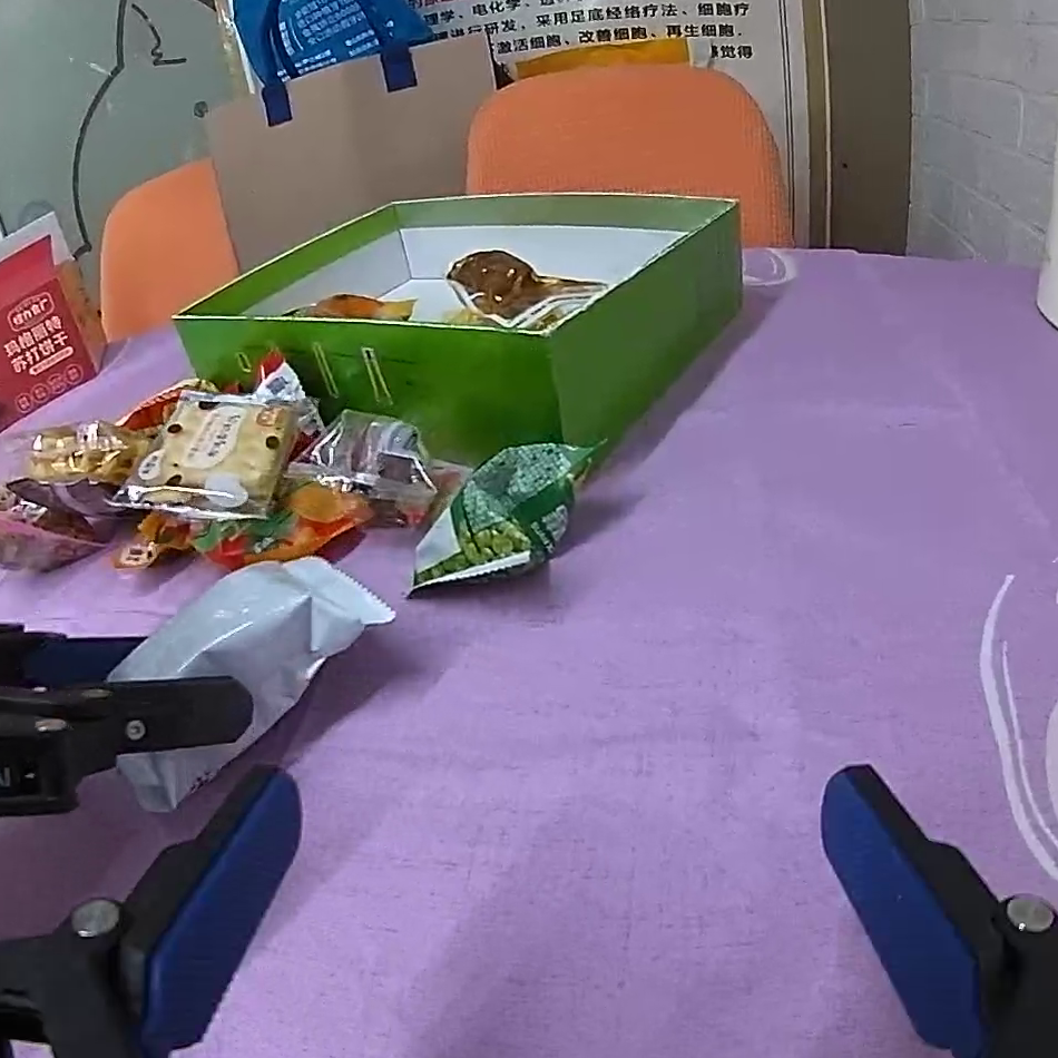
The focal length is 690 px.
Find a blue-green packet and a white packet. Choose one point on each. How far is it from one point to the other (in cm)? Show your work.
Blue-green packet: at (503, 525), depth ≈ 20.9 cm
White packet: at (267, 625), depth ≈ 18.1 cm
Offset across the image ≈ 7.2 cm
Depth offset = 20.9 − 18.1 = 2.8 cm
Straight-line distance = √(offset across the image² + depth offset²) = √(7.2² + 2.8²) = 7.7 cm
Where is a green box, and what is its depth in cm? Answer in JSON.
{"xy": [478, 389], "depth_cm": 25.4}
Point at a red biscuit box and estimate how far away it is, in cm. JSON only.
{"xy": [8, 333], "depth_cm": 43.8}
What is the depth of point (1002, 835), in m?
0.139
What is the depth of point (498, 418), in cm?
26.0
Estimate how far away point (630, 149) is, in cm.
63.4
